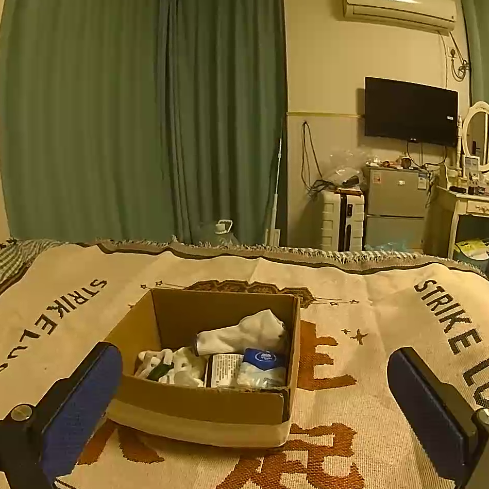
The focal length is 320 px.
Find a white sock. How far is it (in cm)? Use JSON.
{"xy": [245, 333], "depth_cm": 40.5}
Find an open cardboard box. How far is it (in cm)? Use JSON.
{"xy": [205, 410], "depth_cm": 27.8}
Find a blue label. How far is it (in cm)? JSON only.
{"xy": [265, 364], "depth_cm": 35.1}
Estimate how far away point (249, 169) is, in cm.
234.7
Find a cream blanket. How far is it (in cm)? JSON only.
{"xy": [360, 448], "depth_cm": 29.8}
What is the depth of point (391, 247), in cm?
168.9
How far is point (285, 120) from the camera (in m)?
2.162
